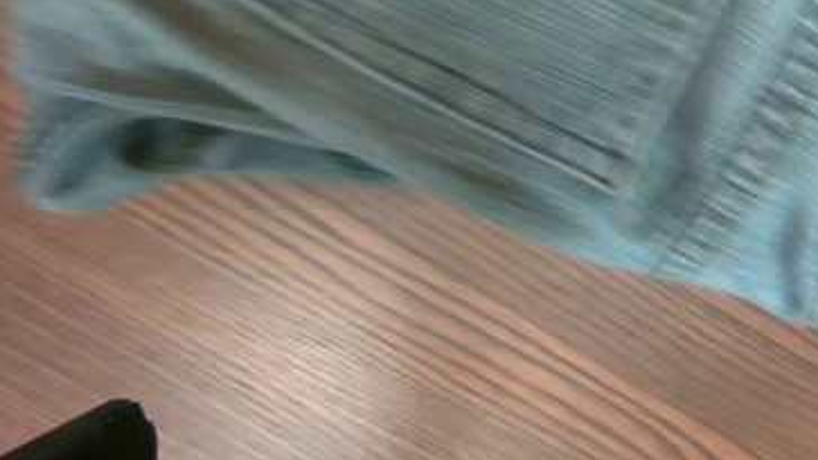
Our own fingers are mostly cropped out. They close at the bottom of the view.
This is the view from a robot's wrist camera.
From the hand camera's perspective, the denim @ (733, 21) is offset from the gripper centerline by 2.1 cm up.
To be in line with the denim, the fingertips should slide 6.7 cm to the right.
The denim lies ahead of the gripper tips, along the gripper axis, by 14.4 cm.
